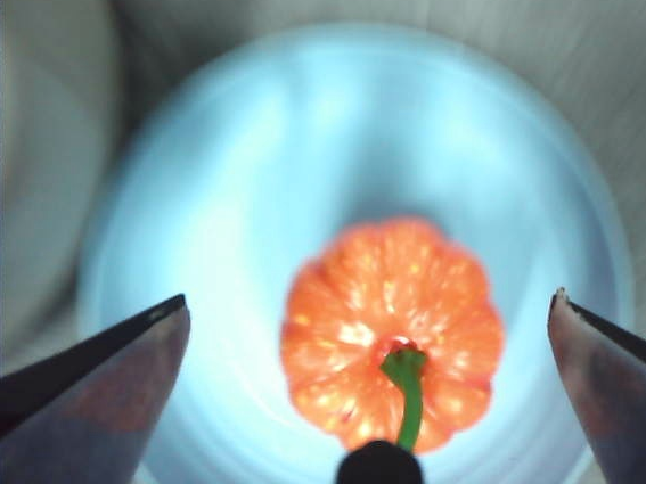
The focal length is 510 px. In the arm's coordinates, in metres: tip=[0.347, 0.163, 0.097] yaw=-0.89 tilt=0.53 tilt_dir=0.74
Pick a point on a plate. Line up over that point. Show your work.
Plate: at (227, 165)
Where the gripper would land: (373, 305)
Gap right in the image ~ -0.063 m
Gap up in the image ~ 0.055 m
Image right, in the arm's axes = (cos(yaw), sin(yaw)) = (cos(-0.89), sin(-0.89)) = (0.629, -0.777)
Image up, in the arm's axes = (-sin(yaw), cos(yaw)) = (0.777, 0.629)
Move = gap right * image right + gap up * image up = -0.063 * (0.629, -0.777) + 0.055 * (0.777, 0.629) = (0.003, 0.084) m
Goal = tip + move = (0.347, 0.163) + (0.003, 0.084) = (0.350, 0.247) m
Length of the move = sqrt(0.003**2 + 0.084**2) = 0.084 m
Lined up to begin with (within 0.02 m)? 0.084 >= 0.02, so no
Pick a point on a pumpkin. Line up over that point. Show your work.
Pumpkin: at (391, 330)
Where the gripper would land: (373, 305)
Gap right in the image ~ 0.006 m
Gap up in the image ~ -0.009 m
Image right, in the arm's axes = (cos(yaw), sin(yaw)) = (cos(-0.89), sin(-0.89)) = (0.629, -0.777)
Image up, in the arm's axes = (-sin(yaw), cos(yaw)) = (0.777, 0.629)
Move = gap right * image right + gap up * image up = 0.006 * (0.629, -0.777) + (-0.009) * (0.777, 0.629) = (-0.003, -0.010) m
Goal = tip + move = (0.347, 0.163) + (-0.003, -0.010) = (0.344, 0.153) m
Length of the move = sqrt((-0.003)**2 + (-0.010)**2) = 0.010 m
Lined up to begin with (within 0.02 m)? 0.010 < 0.02, so yes
